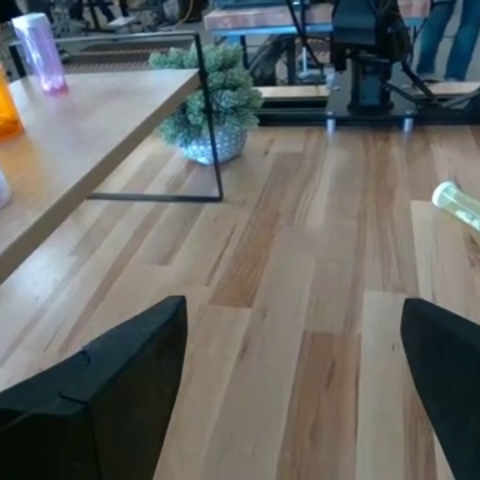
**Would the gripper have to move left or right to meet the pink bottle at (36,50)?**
Left.

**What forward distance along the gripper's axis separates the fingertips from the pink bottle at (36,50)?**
~0.305 m.

